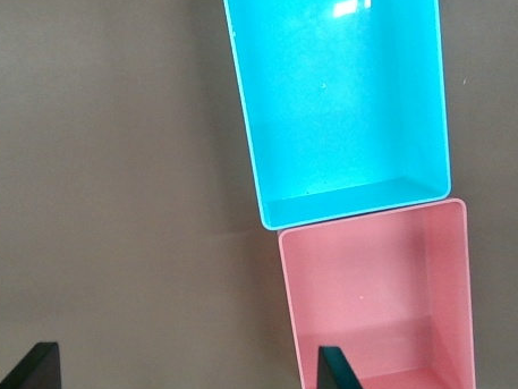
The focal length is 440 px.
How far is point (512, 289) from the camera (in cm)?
68.6
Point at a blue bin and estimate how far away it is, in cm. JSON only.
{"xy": [333, 17], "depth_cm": 59.5}
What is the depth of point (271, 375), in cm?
71.1
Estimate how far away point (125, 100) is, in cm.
61.2
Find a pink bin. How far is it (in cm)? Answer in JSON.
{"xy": [379, 284], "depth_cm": 68.1}
